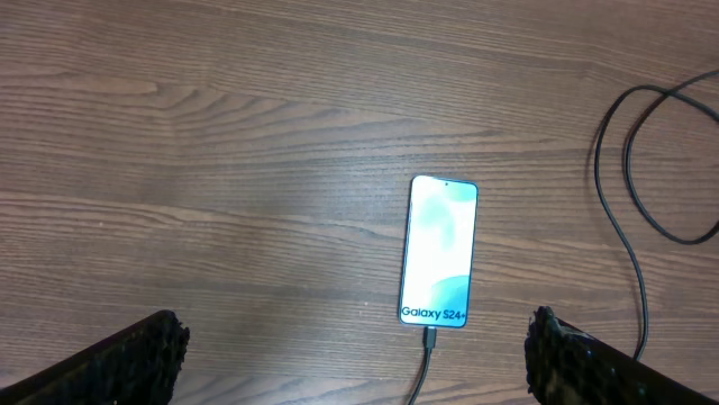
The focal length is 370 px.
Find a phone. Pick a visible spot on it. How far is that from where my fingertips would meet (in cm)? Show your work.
Where the fingertips would meet: pixel (356, 332), depth ≈ 9.5 cm
Phone: pixel (443, 197), depth ≈ 40.0 cm
Ahead = object depth - fingertip depth = 40.0 - 9.5 = 30.5 cm
Right of the fingertips ≈ 9.1 cm
Down from the fingertips ≈ -4.0 cm
Total distance = sqrt(ahead^2 + right^2 + down^2) = sqrt(30.5^2 + 9.1^2 + (-4.0)^2) = 32.1 cm
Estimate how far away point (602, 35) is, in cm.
45.3
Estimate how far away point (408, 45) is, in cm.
41.5
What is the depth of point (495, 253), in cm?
41.5
